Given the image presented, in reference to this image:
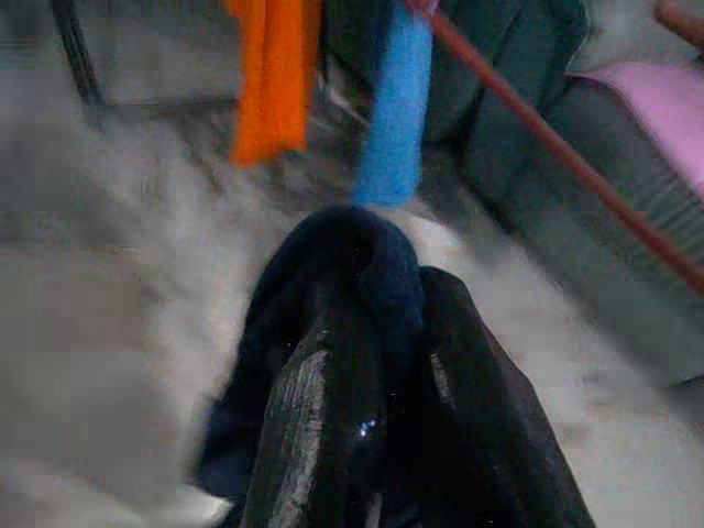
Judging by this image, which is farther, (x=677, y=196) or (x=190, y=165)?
(x=190, y=165)

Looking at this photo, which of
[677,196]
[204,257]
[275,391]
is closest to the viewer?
[275,391]

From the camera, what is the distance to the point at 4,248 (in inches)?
32.93

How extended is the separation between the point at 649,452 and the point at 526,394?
1020mm

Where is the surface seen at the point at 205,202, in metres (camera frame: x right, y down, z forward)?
(-0.331, -0.131, 0.982)

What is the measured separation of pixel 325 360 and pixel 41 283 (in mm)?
952

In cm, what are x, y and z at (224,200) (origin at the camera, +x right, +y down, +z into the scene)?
(-29.1, -13.8, 99.7)

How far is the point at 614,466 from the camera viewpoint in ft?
2.692

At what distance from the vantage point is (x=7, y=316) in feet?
2.587

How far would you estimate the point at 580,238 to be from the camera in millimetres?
903

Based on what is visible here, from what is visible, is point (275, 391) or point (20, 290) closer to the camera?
point (275, 391)

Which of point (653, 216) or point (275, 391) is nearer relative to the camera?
point (275, 391)

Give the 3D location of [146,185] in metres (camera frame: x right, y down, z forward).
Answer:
(-0.458, -0.170, 0.978)

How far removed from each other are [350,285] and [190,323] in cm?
80.5

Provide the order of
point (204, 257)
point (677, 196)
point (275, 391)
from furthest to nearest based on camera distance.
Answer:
point (204, 257) → point (677, 196) → point (275, 391)

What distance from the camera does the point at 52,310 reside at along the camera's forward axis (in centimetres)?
80.1

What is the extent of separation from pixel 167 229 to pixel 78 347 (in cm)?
27.7

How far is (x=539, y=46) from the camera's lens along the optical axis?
0.865 metres

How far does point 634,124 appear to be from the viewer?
75.7cm

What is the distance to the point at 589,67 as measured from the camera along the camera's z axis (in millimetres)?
841

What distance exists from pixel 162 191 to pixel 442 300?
101.4 centimetres

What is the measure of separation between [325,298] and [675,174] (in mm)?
851

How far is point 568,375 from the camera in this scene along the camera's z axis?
0.914 meters
